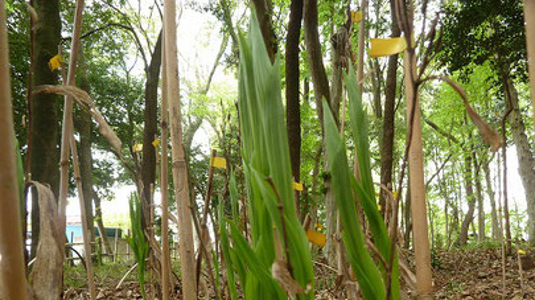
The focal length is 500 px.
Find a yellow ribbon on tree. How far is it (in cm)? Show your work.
Position in the image: (387, 46)
Opposite edges: (370, 49), (406, 44)
Size in pixels = sqrt((406 - 370)**2 + (49 - 44)**2) = 36 px
Real size ~ 3.6 cm
Distance from the camera = focal length * real size / size in pixels = 500 * 3.6 / 36 = 50.0 cm
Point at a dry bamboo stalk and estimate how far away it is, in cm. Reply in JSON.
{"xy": [165, 245], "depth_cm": 79.0}
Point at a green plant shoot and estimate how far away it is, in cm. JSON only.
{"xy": [139, 255], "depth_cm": 112.5}
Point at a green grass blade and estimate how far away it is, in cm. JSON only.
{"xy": [353, 231], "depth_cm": 50.1}
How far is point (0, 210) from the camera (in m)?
0.371
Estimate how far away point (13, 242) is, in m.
0.377
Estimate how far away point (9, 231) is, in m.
0.374
